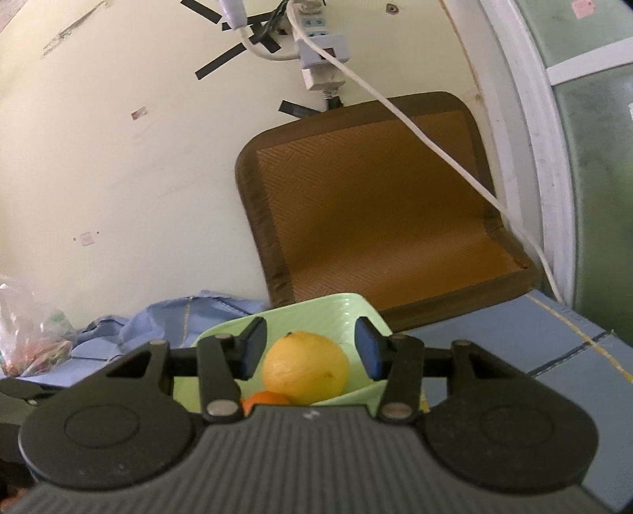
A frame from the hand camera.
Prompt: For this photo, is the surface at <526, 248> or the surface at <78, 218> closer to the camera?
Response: surface at <526, 248>

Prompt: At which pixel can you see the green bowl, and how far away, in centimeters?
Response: <325, 312>, 30.6 cm

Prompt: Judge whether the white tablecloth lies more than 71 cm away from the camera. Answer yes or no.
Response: not in frame

